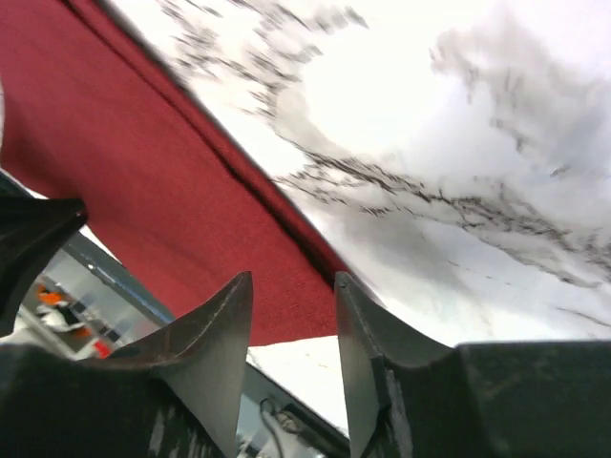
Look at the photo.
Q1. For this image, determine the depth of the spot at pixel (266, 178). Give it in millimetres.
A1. 162

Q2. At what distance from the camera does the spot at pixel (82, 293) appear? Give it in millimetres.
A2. 795

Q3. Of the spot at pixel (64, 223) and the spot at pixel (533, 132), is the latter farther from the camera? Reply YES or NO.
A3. NO

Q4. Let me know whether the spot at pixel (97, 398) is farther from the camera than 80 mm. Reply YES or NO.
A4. NO

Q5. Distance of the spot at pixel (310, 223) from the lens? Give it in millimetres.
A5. 165

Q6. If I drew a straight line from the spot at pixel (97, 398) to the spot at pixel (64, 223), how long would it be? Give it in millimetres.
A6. 313

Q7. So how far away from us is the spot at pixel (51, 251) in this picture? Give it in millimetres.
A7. 294

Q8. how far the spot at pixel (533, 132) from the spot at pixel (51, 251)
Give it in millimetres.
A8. 332

